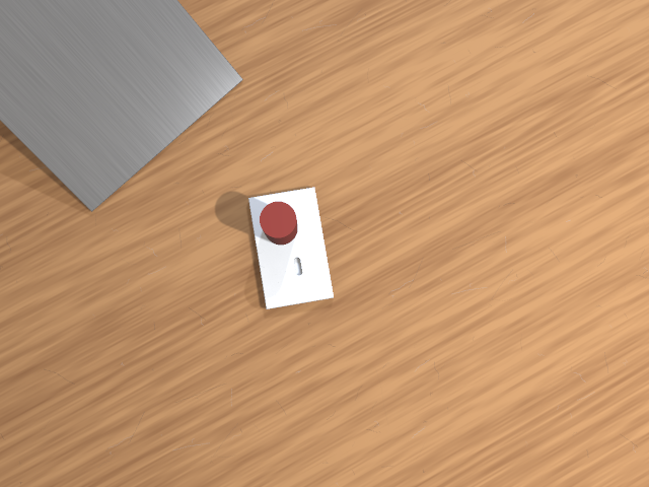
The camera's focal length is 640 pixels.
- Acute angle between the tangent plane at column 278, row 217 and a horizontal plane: 0 deg
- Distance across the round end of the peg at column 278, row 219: 0.027 m
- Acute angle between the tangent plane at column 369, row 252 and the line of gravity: 90 deg
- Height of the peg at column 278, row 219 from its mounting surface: 0.046 m
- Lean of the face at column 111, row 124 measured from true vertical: 68 deg
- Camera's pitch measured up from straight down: 7 deg
